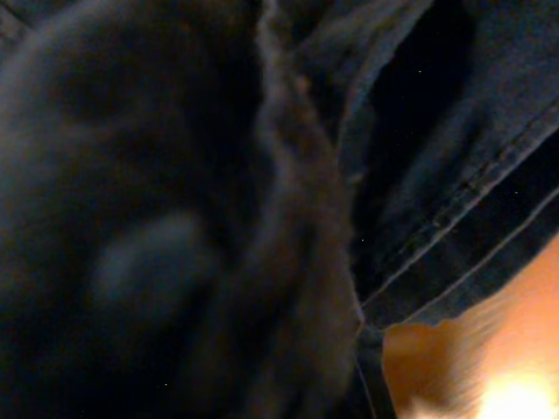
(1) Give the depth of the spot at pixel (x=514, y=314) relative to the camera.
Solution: 9.8 centimetres
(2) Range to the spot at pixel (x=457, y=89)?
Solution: 10.3 centimetres
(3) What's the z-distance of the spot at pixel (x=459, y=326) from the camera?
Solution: 10.0 centimetres
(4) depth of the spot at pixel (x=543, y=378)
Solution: 9.5 centimetres
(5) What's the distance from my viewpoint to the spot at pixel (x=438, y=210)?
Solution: 10.1 centimetres
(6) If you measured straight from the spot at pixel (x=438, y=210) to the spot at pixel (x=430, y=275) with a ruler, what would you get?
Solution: 1.8 centimetres
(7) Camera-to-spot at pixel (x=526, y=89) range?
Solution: 9.8 centimetres
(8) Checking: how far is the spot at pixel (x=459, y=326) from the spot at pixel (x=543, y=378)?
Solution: 2.2 centimetres
